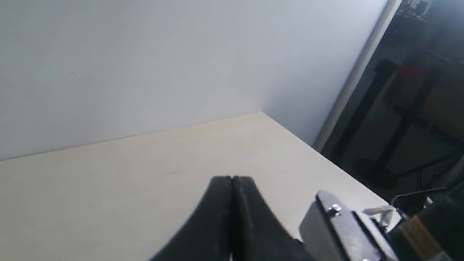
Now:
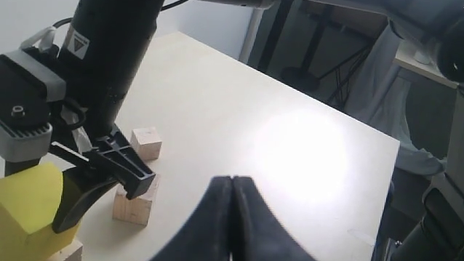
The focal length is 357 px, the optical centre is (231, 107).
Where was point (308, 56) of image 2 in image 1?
[387, 151]
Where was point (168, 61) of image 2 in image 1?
[247, 140]
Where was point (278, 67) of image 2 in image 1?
[353, 156]
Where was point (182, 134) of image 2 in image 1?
hidden
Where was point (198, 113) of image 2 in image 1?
[269, 199]
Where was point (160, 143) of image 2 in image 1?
hidden
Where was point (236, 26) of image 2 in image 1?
[316, 113]
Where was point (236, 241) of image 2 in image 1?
on the gripper
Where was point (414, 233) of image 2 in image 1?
out of view
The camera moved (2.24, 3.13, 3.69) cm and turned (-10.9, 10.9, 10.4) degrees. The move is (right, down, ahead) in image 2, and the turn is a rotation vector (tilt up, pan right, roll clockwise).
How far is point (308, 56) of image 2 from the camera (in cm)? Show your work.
In image 1: (387, 151)
Lens distortion: small
Without the rotation = (387, 151) rotated by (10.9, -10.9, -10.4) degrees = (311, 61)
Parallax in y = 61 − 56 = 5 px, too small to triangulate
Depth by eye ≈ 243.4 cm
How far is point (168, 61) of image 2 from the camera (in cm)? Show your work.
In image 1: (247, 140)
Lens distortion: small
Without the rotation = (247, 140) rotated by (10.9, -10.9, -10.4) degrees = (178, 75)
Parallax in y = 75 − 61 = 14 px
Pixels from centre = 75 − 107 = -32 px
Depth = (focal length × move down − pixels from centre × move ahead) ÷ parallax = (357 × 3.13 − (-32) × 3.69) ÷ 14 = (1117.41 − (-118.08)) ÷ 14 = 1235.49 ÷ 14 = 88.2 cm
